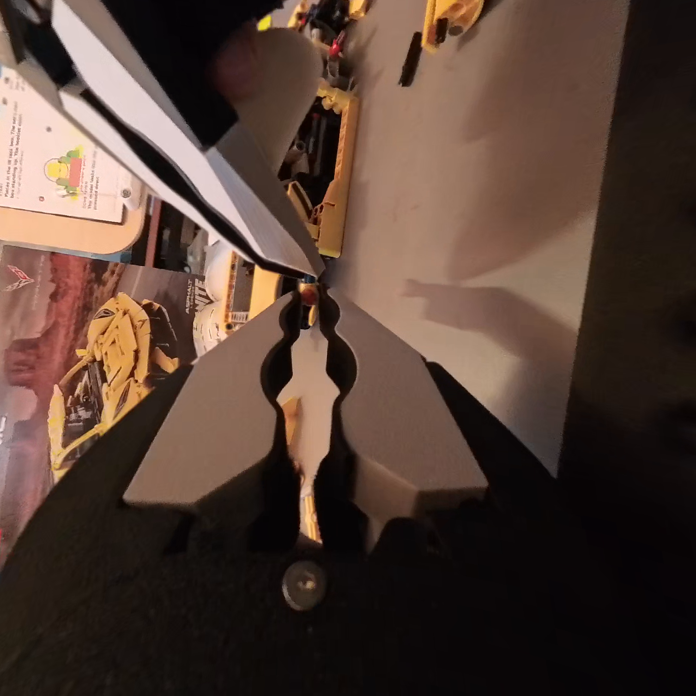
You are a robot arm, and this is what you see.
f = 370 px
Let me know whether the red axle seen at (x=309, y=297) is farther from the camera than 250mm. No
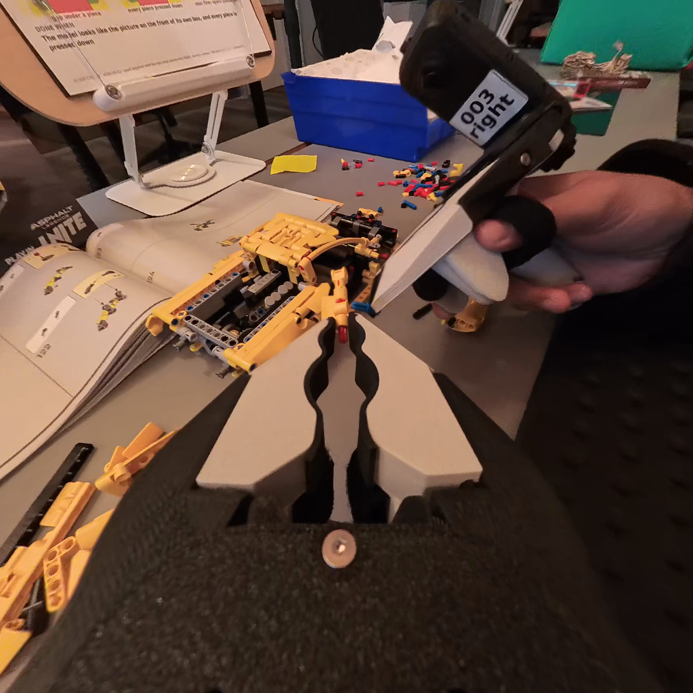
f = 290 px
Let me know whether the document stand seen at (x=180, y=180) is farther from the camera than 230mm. Yes
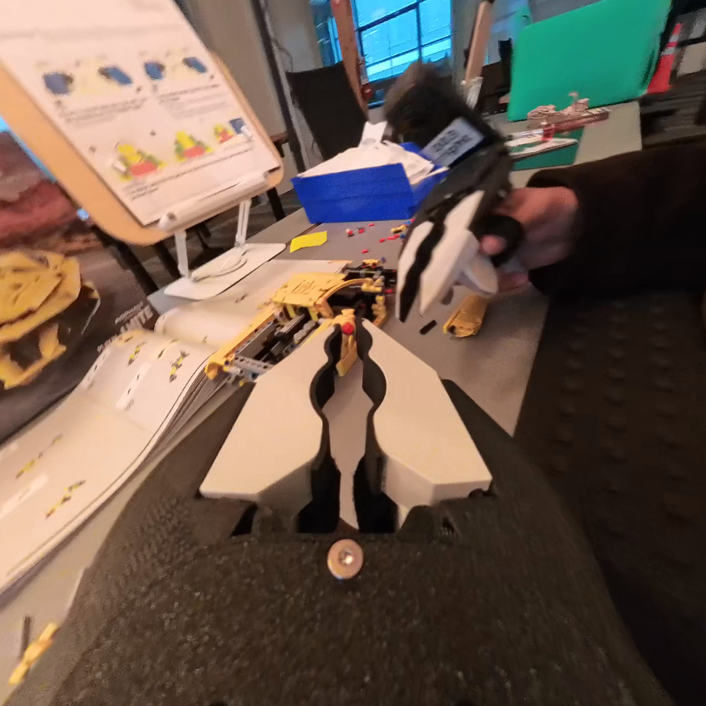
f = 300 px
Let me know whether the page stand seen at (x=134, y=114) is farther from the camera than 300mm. Yes
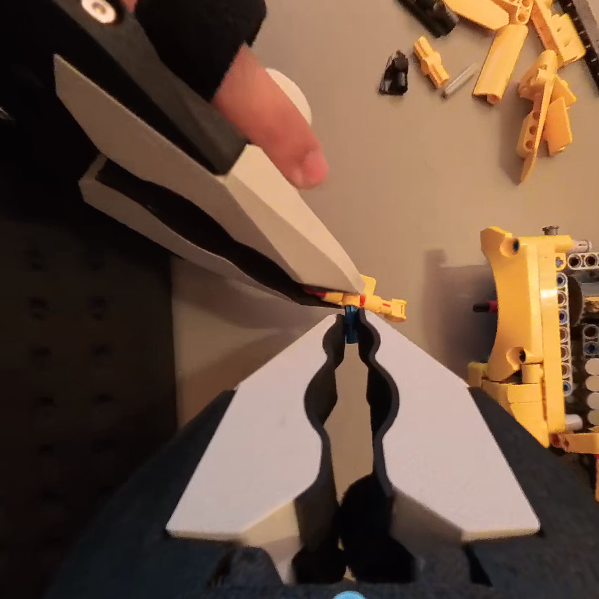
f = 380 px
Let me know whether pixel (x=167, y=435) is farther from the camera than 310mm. No
